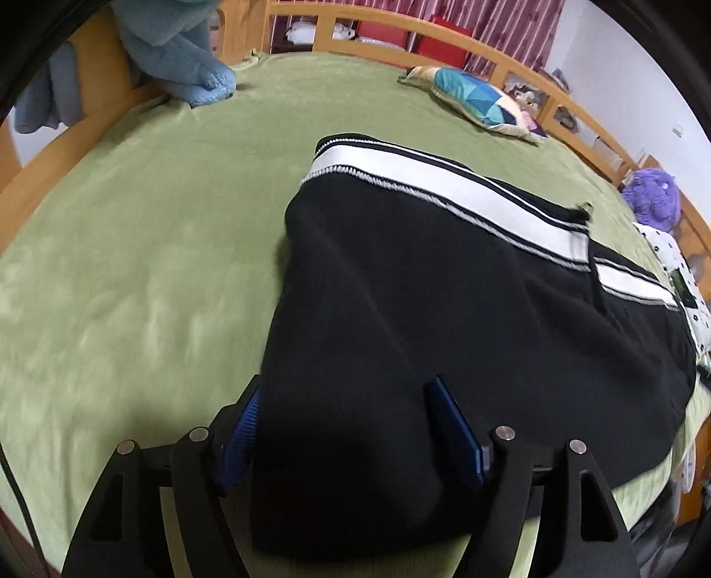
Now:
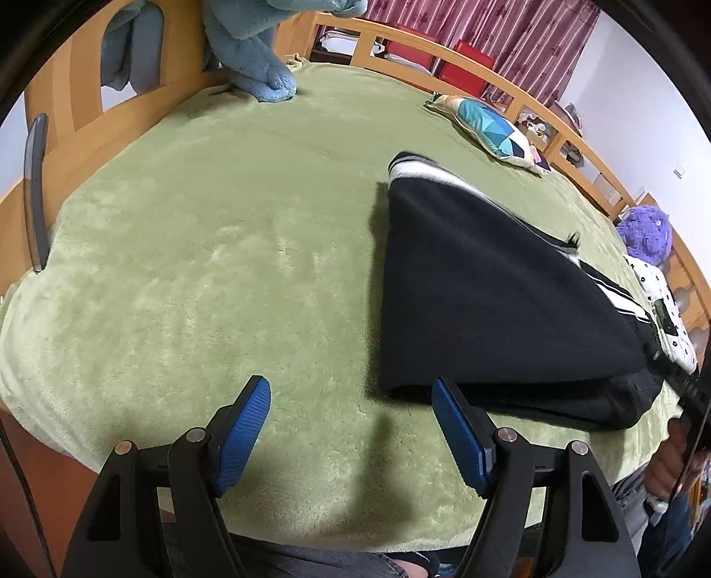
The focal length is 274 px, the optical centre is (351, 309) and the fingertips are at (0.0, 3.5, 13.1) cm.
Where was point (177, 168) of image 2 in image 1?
[77, 216]
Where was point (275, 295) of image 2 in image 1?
[136, 395]
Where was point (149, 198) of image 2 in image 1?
[41, 266]
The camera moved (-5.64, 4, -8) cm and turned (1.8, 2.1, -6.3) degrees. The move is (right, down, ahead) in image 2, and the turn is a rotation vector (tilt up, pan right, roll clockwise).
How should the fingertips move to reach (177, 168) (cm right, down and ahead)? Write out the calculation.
Match in image 1: (77, 216)
Lens distortion: too large to triangulate
Estimated depth ≈ 20.7 cm
Right of the camera ≈ -17.4 cm
Down from the camera ≈ -14.2 cm
Offset = (right, down, depth) − fingertips = (-17.4, -14.2, 20.7) − (0.0, 3.5, 13.1) = (-17.4, -17.7, 7.6) cm
Between the fingers? no
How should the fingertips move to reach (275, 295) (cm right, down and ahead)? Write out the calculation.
Match in image 1: (136, 395)
Lens distortion: too large to triangulate
Estimated depth ≈ 16.5 cm
Right of the camera = (x − centre x) × depth ÷ focal length = (275 − 351) × 16.5 ÷ 274 = -4.6 cm
Down from the camera = (y − centre y) × depth ÷ focal length = (295 − 309) × 16.5 ÷ 274 = -0.8 cm
Offset = (right, down, depth) − fingertips = (-4.6, -0.8, 16.5) − (0.0, 3.5, 13.1) = (-4.6, -4.3, 3.4) cm
Between the fingers? no
